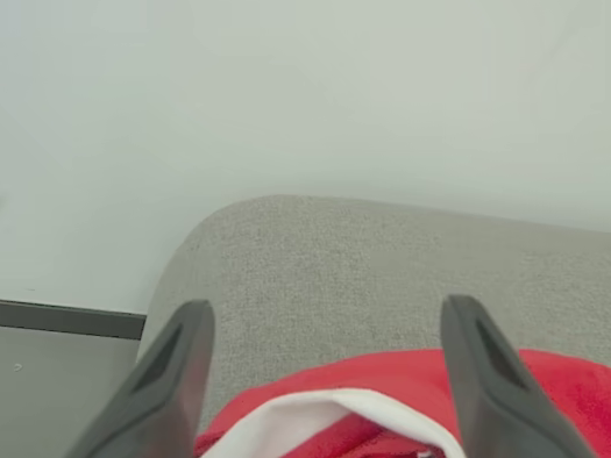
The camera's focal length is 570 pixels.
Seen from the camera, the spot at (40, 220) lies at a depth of 22.5 inches.
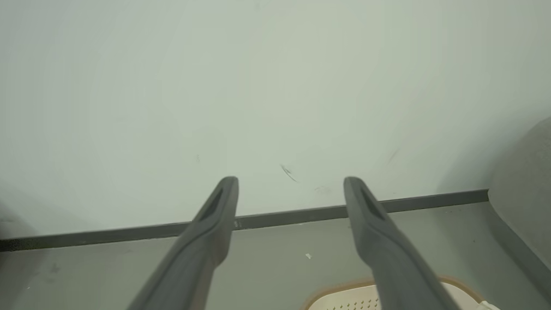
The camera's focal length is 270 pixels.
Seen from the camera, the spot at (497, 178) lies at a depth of 20.7 inches.
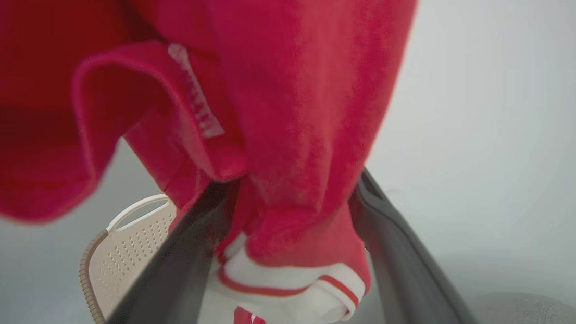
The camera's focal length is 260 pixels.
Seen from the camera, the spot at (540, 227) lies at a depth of 14.4 inches.
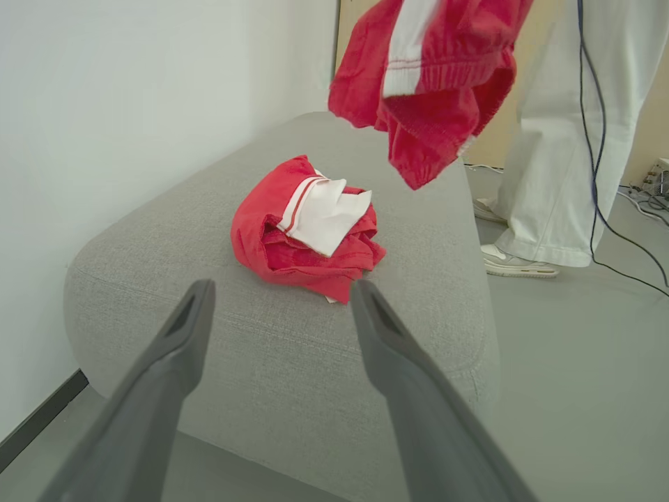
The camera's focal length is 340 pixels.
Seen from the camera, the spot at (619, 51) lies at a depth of 26.4 inches.
